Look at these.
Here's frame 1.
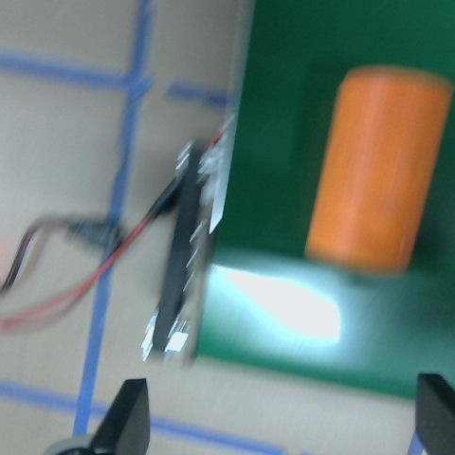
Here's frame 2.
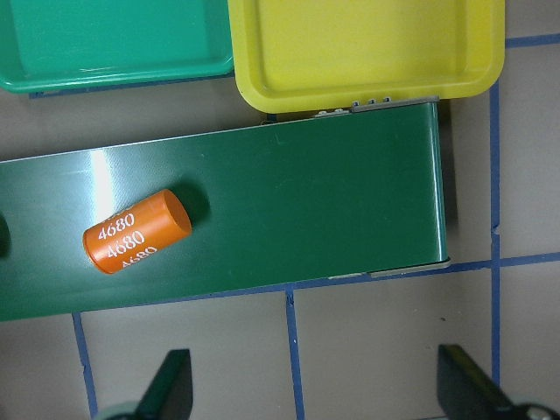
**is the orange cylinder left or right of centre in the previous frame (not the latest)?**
Right.

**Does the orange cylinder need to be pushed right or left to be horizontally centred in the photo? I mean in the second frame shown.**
Right.

